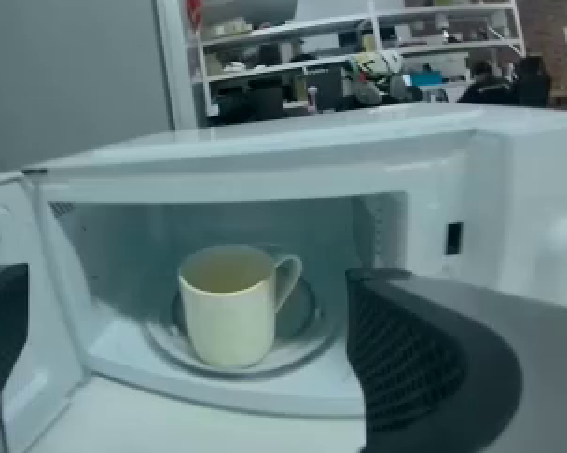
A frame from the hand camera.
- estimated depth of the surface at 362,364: 9 cm
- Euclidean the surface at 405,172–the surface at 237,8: 333 cm
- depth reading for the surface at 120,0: 41 cm
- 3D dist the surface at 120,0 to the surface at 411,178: 65 cm
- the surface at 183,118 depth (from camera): 54 cm
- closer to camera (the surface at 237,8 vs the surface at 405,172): the surface at 405,172
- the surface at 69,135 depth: 51 cm
